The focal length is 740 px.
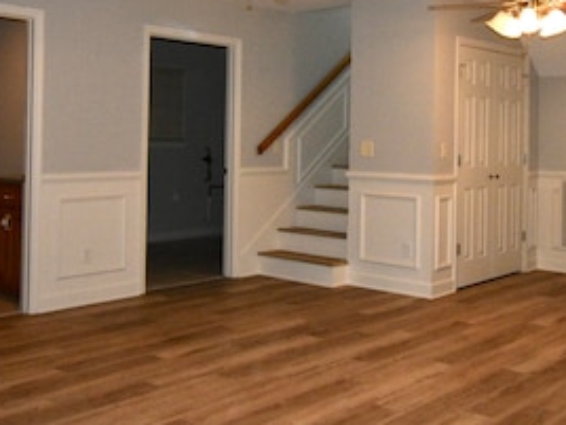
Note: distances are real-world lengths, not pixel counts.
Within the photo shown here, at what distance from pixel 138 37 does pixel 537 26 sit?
9.96 ft

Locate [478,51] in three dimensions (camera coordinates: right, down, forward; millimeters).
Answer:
(1697, -1391, 6238)

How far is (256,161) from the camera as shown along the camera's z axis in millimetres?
6858

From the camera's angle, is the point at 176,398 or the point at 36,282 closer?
the point at 176,398

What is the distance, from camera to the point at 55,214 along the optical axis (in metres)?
5.49

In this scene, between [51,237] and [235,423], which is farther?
[51,237]

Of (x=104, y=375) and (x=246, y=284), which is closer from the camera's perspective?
(x=104, y=375)

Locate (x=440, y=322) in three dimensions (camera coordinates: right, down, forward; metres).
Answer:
(1.10, 0.76, 5.22)

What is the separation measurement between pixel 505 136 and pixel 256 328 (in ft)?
10.2

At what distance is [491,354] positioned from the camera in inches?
176

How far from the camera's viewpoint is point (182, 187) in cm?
919

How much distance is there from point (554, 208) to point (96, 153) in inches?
171

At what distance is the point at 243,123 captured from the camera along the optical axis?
6712 mm

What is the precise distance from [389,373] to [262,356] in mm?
769

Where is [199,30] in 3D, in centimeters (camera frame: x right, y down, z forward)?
(-70, -153, 621)

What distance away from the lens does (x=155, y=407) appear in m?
3.69

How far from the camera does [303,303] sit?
19.0 feet

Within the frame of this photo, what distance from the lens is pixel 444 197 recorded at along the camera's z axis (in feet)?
19.7

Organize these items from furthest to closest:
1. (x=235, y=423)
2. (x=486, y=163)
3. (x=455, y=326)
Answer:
1. (x=486, y=163)
2. (x=455, y=326)
3. (x=235, y=423)

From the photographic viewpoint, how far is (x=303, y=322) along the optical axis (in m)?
5.23

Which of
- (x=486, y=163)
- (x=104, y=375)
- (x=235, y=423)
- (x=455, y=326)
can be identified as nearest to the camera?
(x=235, y=423)

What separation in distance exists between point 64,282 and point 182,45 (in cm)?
413

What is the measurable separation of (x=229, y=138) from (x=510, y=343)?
3.12m
